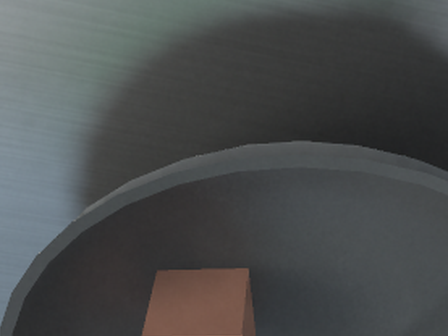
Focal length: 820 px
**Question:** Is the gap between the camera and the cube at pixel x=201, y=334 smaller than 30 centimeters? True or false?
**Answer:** true

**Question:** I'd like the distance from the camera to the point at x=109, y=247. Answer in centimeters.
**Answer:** 20.8 centimeters

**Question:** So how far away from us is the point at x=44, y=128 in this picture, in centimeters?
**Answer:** 20.7 centimeters

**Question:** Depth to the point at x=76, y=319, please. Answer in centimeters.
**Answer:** 22.0 centimeters

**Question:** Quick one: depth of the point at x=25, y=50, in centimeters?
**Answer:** 19.5 centimeters

